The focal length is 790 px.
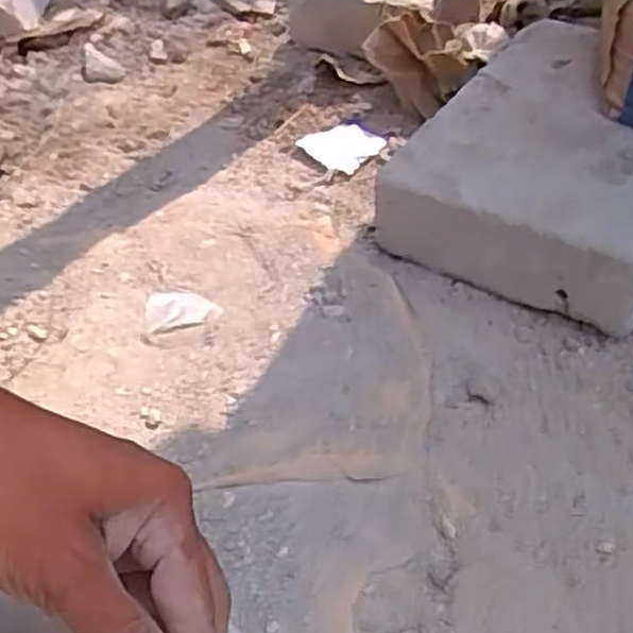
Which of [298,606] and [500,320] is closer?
[298,606]

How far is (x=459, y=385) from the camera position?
516mm

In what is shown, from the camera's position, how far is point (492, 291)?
1.846ft

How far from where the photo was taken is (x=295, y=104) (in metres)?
0.760

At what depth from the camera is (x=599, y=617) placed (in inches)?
16.11

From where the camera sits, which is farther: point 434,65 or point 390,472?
point 434,65

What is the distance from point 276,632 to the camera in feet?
1.371

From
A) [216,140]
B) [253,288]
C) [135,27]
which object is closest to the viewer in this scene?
[253,288]

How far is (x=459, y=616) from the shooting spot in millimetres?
414

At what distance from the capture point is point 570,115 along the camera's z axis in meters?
0.583

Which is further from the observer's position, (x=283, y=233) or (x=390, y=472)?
(x=283, y=233)

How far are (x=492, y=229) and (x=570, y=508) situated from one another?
7.34 inches

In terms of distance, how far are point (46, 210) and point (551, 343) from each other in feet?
1.406

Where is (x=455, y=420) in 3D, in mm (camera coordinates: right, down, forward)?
(88, 66, 497)

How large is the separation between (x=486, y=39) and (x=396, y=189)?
222 millimetres

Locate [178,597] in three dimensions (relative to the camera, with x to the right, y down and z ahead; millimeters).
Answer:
(-47, 96, 268)

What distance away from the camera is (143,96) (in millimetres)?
800

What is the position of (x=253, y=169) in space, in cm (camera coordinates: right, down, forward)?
(-5.6, -13.0, 70.4)

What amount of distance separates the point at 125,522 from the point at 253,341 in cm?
29.1

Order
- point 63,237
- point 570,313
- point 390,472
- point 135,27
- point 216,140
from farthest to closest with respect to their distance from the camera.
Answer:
point 135,27 > point 216,140 > point 63,237 > point 570,313 > point 390,472

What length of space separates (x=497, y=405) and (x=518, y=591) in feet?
0.403

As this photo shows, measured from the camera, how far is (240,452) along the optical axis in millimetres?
489

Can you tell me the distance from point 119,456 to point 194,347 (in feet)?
0.914
